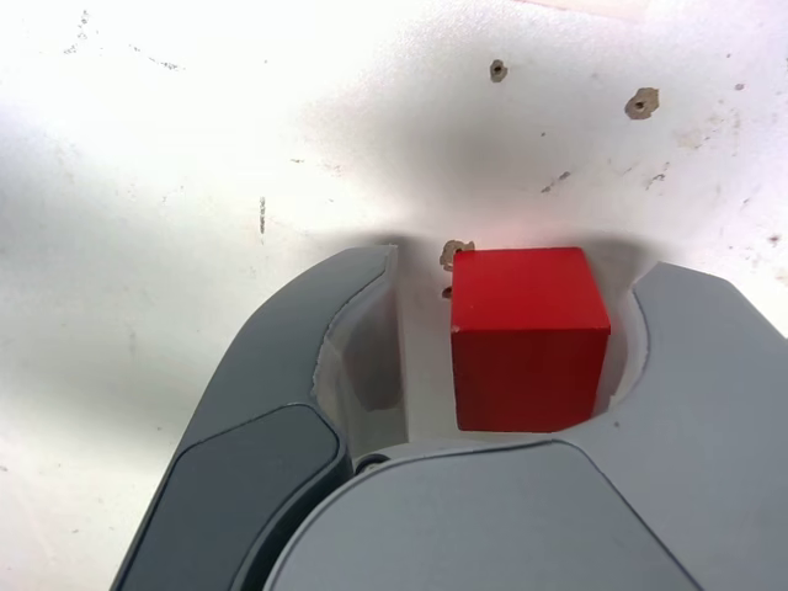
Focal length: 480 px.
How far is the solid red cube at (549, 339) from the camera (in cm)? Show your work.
Physical size ≈ 3.8 cm
Opposite edges: (452, 339), (608, 339)
Apparent size = 608 - 452 = 156 px
Depth = focal length × physical size / apparent size = 480 × 3.8 / 156 = 11.7 cm
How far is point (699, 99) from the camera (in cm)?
12.1
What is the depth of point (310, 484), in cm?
6.4
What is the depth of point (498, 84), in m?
0.12
